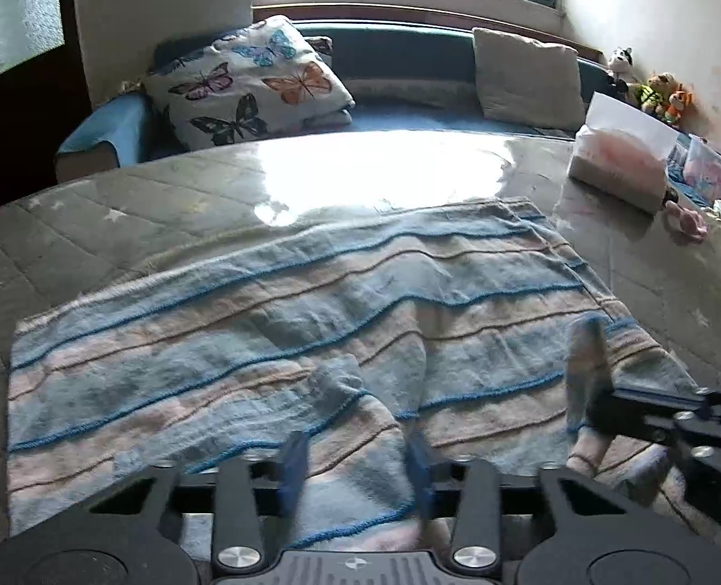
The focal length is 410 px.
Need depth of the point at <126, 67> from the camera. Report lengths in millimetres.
The camera is 1363 millimetres from the point at <126, 67>.
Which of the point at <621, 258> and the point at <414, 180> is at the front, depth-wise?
The point at <621, 258> is nearer.
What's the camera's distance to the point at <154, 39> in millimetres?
1337 millimetres, roughly.
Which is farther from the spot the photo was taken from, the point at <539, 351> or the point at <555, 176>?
Probably the point at <555, 176>.
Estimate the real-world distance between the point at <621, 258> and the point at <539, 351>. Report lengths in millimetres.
roughly 172 millimetres
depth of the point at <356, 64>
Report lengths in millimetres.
1537 millimetres.
